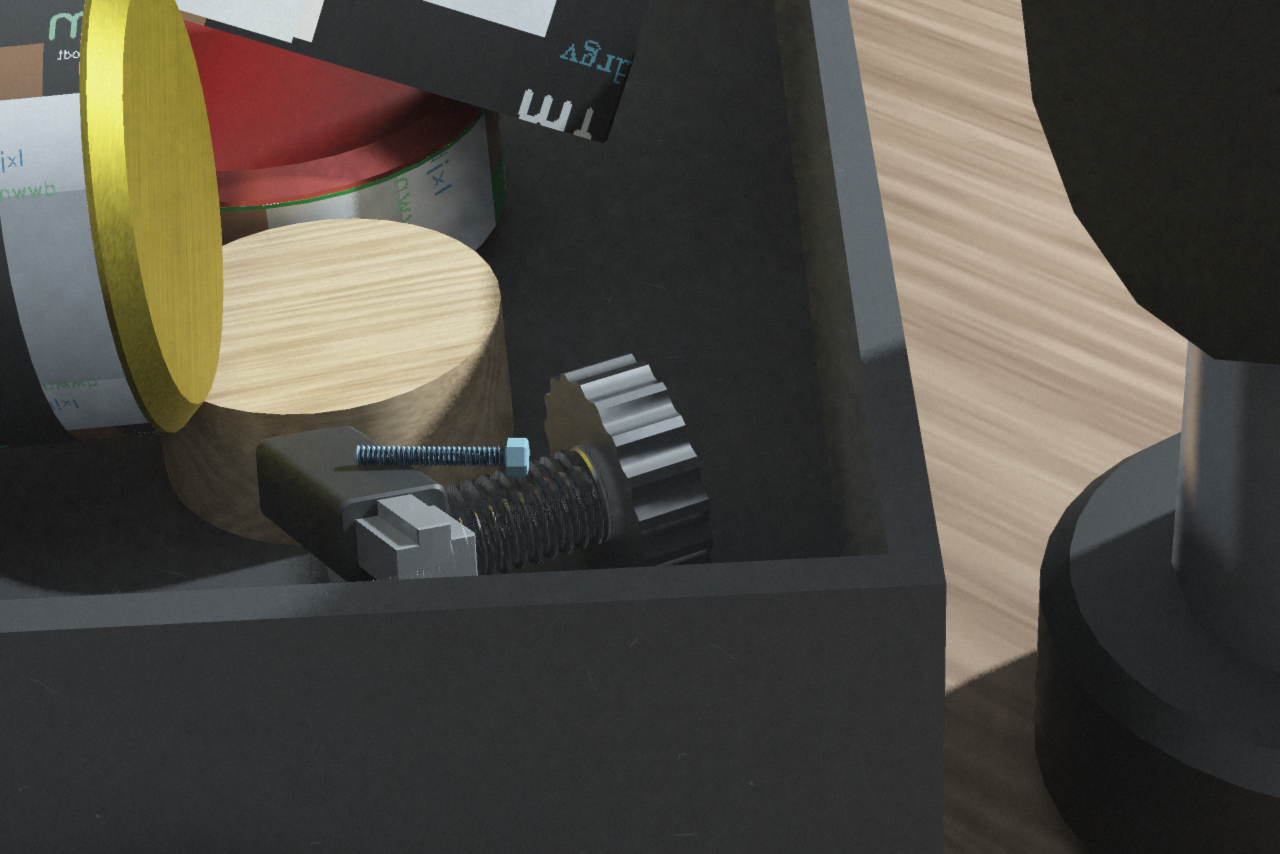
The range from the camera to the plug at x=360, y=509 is 0.364 meters.
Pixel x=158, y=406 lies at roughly 0.393 meters from the camera.
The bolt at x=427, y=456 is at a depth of 0.376 meters.
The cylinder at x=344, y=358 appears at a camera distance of 0.433 meters.
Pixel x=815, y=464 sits 0.446 meters from the camera.
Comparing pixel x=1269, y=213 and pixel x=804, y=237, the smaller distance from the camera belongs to pixel x=1269, y=213.
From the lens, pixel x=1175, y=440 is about 0.392 meters away.
